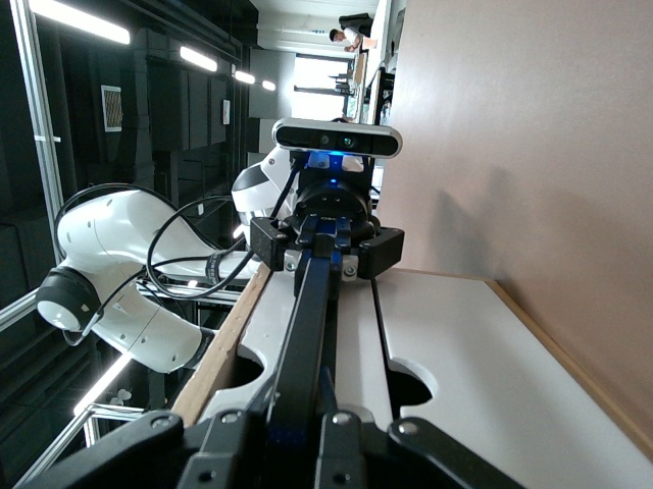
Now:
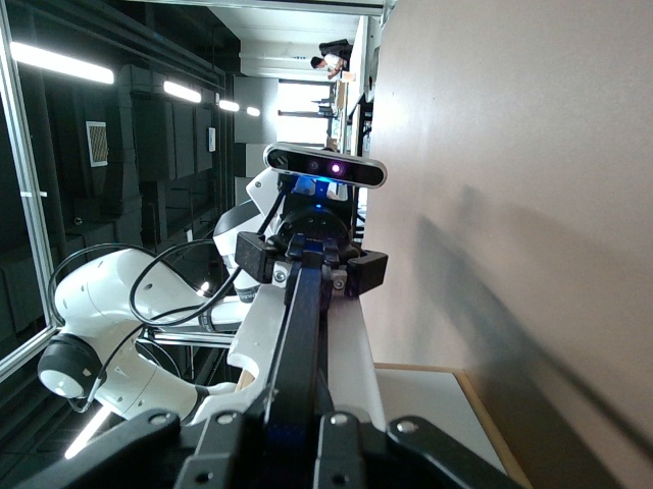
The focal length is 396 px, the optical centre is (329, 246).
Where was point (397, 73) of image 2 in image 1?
[426, 14]
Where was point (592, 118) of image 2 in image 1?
out of view
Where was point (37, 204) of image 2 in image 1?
[50, 150]
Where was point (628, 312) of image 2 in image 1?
out of view
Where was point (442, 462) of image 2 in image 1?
on the gripper
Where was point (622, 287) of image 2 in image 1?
out of view
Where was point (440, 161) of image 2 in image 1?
[475, 76]
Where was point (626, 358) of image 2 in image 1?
out of view
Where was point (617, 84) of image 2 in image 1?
out of view
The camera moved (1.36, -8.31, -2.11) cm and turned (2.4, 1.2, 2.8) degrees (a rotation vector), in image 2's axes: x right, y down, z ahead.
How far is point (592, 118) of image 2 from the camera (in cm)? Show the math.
Match in image 1: out of view, so can't triangulate
Depth by eye ≈ 21.3 cm
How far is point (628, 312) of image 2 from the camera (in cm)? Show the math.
Match in image 1: out of view, so can't triangulate
Depth by eye ≈ 18.1 cm
